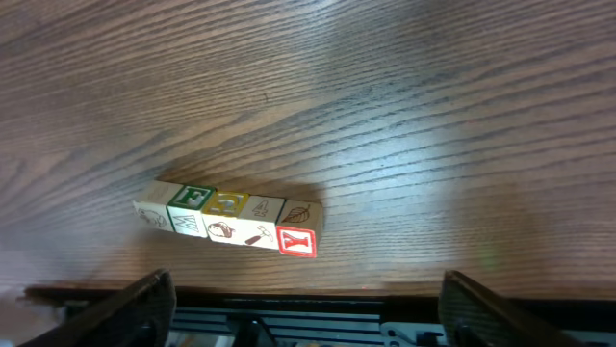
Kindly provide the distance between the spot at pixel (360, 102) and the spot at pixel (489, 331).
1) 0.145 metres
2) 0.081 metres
1)
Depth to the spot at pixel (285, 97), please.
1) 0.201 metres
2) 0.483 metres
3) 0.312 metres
1)
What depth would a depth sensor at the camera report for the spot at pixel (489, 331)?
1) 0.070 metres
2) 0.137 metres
1)
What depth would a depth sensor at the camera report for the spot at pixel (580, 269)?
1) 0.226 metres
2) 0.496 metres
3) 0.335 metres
1)
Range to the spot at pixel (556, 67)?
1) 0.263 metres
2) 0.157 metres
2)
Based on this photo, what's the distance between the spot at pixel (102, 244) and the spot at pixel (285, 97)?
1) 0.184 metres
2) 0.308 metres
2)
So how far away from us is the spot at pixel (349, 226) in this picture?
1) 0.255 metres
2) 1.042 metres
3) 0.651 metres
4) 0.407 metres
1)
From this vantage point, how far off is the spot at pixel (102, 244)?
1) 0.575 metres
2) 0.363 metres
2)
